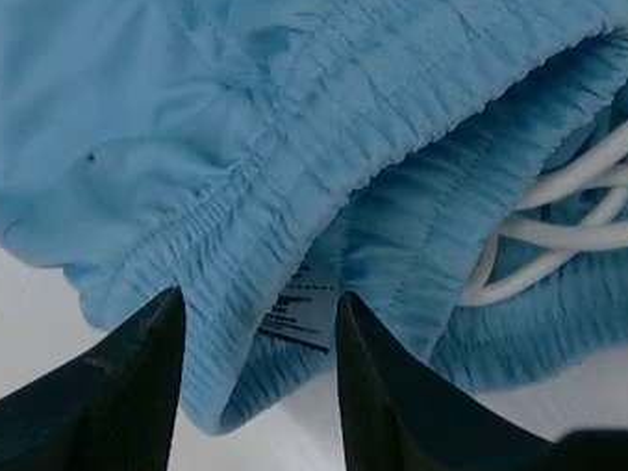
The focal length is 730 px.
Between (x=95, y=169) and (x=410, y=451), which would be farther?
(x=95, y=169)

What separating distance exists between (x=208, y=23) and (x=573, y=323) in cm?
14.0

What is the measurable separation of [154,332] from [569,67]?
0.111 m

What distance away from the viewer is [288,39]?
0.184 metres

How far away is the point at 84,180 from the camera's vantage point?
218mm

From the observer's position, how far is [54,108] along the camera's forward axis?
0.812 ft

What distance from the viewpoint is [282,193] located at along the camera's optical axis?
167 mm

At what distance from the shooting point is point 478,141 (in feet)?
0.581

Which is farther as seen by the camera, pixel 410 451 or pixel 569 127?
pixel 569 127

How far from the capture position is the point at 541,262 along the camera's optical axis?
7.94 inches

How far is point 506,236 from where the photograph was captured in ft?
0.679

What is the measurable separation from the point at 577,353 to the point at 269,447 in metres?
0.119

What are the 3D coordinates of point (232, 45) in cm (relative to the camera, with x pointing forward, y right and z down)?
(22.3, -2.5, -5.9)

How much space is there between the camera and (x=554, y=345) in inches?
7.82

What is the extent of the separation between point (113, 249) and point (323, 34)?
7.9 centimetres

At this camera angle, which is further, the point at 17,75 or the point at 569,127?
the point at 17,75

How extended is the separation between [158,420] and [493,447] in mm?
64

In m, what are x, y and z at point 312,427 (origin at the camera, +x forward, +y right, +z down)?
(0.259, -0.001, 0.068)

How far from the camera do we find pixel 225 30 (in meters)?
0.224

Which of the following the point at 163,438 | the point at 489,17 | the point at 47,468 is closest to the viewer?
the point at 47,468

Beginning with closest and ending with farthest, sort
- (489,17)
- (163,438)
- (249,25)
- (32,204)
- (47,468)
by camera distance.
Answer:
(47,468) < (163,438) < (489,17) < (249,25) < (32,204)

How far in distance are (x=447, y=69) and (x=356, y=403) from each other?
0.083m

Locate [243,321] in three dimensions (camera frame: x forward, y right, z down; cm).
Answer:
(17.7, -1.7, 2.1)
